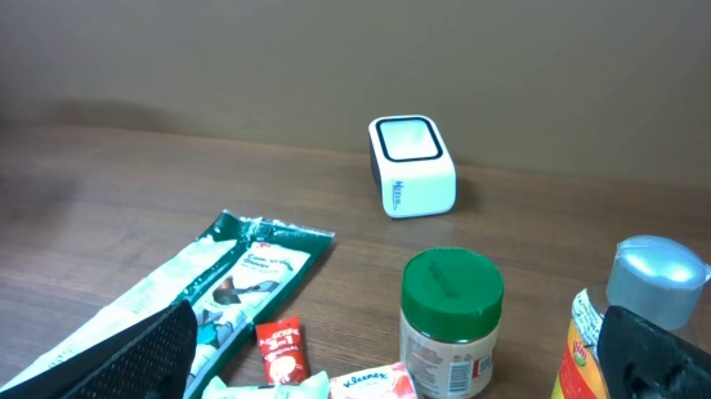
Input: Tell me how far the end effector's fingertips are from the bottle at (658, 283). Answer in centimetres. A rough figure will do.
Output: 13 cm.
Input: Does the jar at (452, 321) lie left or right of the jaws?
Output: Right.
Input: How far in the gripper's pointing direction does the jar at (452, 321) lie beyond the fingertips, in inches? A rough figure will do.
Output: 5 in.
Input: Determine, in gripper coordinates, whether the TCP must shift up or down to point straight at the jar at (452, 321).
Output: Down.
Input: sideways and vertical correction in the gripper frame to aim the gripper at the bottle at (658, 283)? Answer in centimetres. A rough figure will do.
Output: Right by 11 cm, then down by 4 cm.
